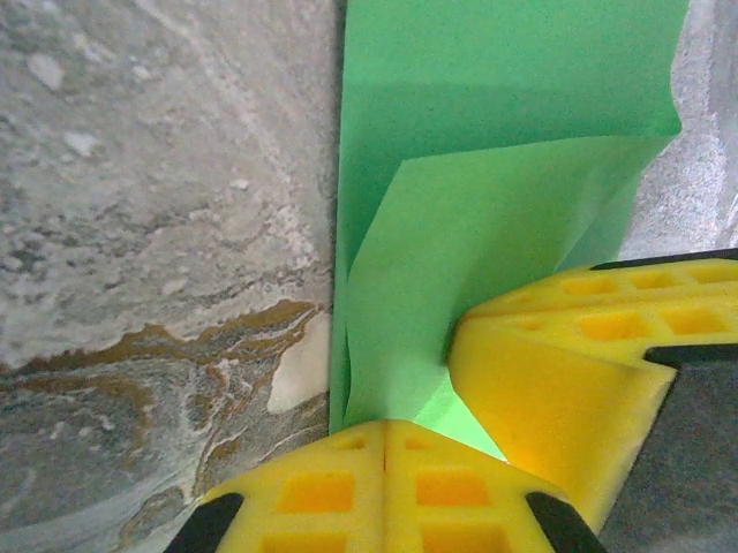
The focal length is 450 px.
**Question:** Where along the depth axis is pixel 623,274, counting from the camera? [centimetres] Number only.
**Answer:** 9.7

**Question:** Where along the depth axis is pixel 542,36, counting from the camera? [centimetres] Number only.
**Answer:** 8.2

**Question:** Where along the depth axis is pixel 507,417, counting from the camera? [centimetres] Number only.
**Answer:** 8.3

